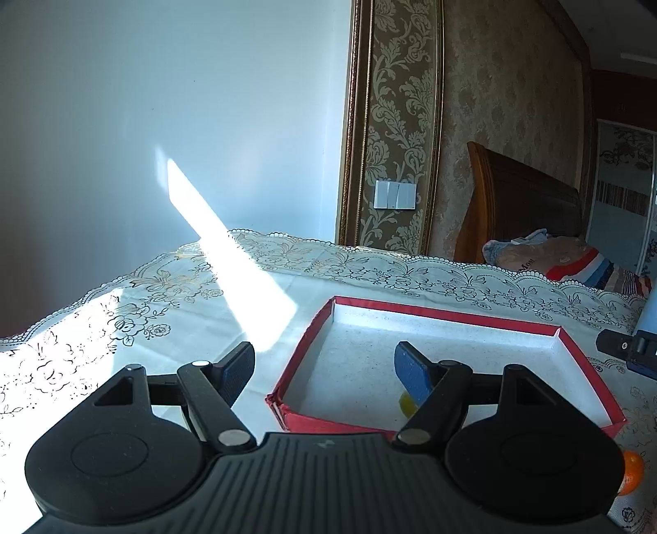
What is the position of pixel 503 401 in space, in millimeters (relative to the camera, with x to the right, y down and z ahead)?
(48, 35, 68)

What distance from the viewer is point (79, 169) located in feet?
1.895

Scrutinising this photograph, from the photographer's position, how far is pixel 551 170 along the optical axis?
1.607 m

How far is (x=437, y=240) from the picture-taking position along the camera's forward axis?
1.204 meters

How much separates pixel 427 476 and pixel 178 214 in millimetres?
851

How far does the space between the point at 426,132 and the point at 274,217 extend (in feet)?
1.963

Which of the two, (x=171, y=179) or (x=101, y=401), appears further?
(x=171, y=179)

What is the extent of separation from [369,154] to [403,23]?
51.3 centimetres

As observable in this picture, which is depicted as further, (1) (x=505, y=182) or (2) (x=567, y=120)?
(2) (x=567, y=120)

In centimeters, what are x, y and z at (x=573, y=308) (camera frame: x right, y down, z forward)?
(48.6, 6.8, 45.2)

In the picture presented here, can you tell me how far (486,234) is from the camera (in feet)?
3.704

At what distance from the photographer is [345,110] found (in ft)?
2.565

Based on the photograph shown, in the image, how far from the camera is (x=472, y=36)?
948 mm

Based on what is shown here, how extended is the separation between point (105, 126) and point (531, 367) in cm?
99.1

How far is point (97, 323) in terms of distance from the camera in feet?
1.014

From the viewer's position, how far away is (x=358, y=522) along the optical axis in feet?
0.123

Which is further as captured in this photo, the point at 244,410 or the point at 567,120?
the point at 567,120
